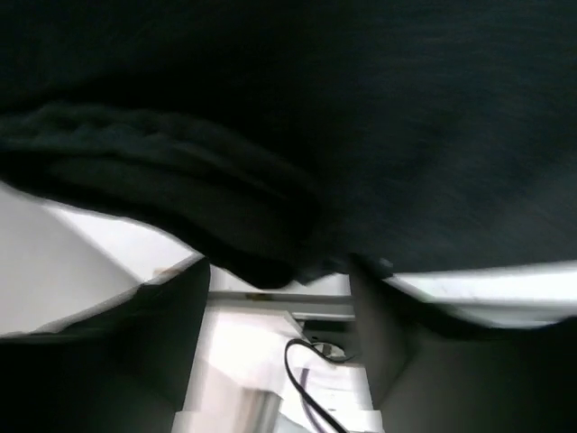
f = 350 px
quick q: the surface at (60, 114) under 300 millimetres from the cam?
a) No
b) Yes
b)

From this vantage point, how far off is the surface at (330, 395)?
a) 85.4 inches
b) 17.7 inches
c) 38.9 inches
b)

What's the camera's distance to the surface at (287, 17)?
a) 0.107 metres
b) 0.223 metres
a)

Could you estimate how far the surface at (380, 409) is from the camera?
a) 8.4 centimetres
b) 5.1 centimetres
a)

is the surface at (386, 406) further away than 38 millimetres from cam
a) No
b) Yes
b)

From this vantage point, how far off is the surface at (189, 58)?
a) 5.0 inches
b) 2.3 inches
a)

